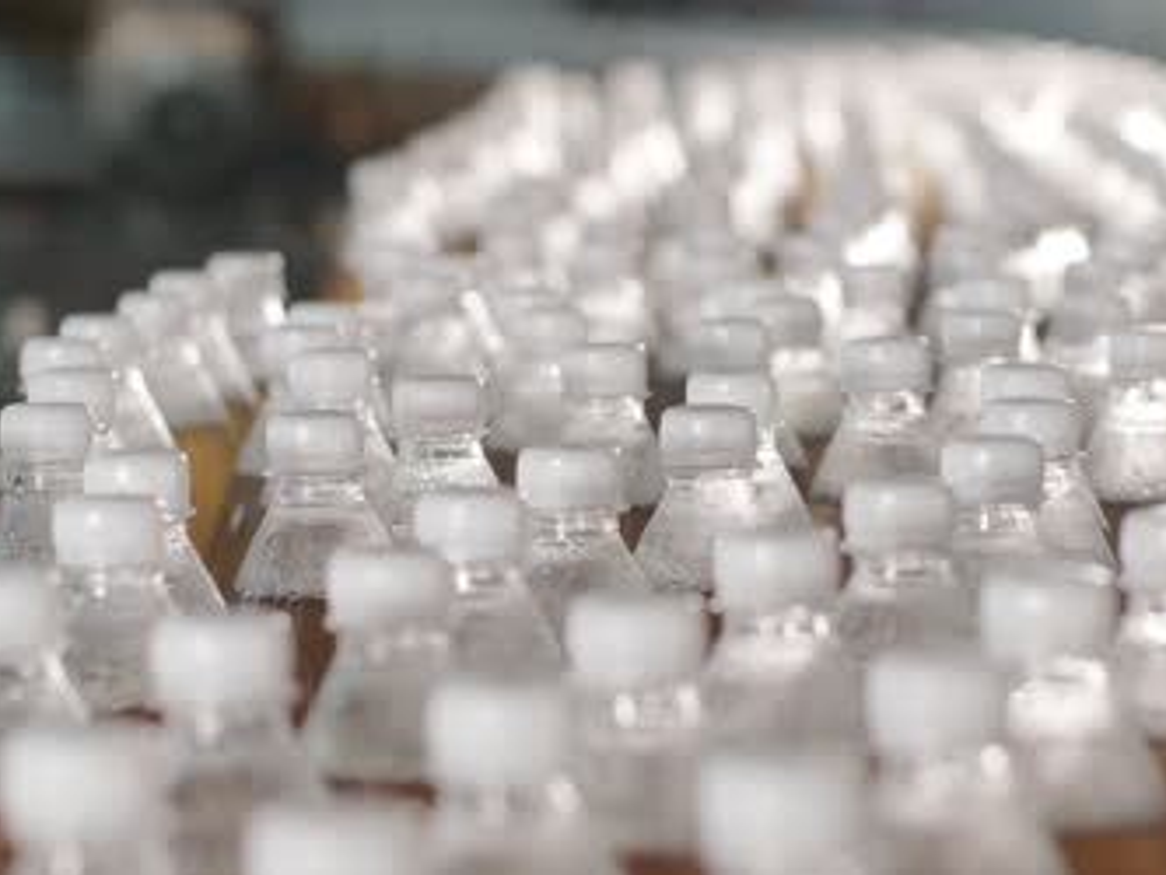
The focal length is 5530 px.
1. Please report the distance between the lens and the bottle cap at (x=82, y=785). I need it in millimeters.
I'd estimate 1031 mm.
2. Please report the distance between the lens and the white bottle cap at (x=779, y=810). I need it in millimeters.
I'd estimate 999 mm.
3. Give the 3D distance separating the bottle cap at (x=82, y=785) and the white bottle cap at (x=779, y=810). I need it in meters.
~0.134 m
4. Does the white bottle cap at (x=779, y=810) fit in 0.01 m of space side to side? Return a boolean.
false
